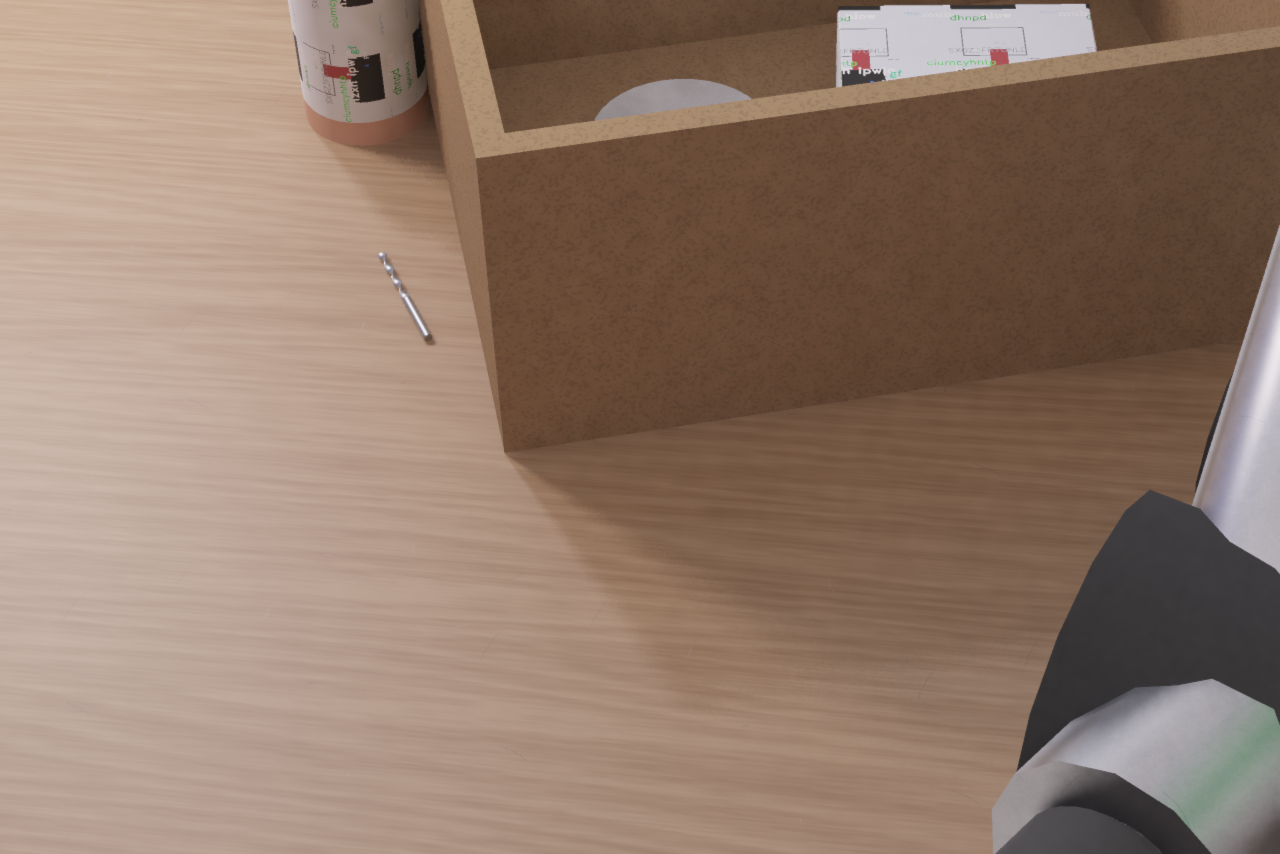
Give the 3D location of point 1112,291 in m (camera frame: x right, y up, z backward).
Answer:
(0.215, 0.062, -1.115)

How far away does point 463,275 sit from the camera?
1.204m

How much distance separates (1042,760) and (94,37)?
3.081ft

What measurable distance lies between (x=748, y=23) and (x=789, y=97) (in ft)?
1.052

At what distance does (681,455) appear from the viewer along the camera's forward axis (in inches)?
43.74

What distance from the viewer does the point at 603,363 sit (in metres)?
1.087

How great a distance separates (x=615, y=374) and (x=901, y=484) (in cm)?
13.7

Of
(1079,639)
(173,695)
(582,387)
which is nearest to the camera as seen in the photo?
(1079,639)

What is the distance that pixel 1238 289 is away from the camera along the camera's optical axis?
112.9 centimetres

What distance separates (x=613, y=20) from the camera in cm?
131.0

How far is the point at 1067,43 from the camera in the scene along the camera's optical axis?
1215 millimetres

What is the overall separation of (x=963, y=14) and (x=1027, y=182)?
0.667 feet

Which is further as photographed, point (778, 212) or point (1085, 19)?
point (1085, 19)

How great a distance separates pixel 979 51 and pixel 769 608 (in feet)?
1.090

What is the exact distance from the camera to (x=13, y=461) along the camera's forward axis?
3.678ft

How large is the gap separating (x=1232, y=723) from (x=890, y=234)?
0.539 meters

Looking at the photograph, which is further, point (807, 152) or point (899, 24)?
point (899, 24)

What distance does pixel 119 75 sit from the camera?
133.0cm

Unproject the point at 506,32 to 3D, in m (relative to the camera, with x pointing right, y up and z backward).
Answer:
(-0.071, 0.210, -1.303)

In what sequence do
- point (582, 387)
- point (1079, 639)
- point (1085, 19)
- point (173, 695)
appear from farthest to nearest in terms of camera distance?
point (1085, 19)
point (582, 387)
point (173, 695)
point (1079, 639)

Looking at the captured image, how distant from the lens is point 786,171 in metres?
1.030

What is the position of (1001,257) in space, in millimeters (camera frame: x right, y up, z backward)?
(160, 75, -1088)

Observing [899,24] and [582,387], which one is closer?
[582,387]
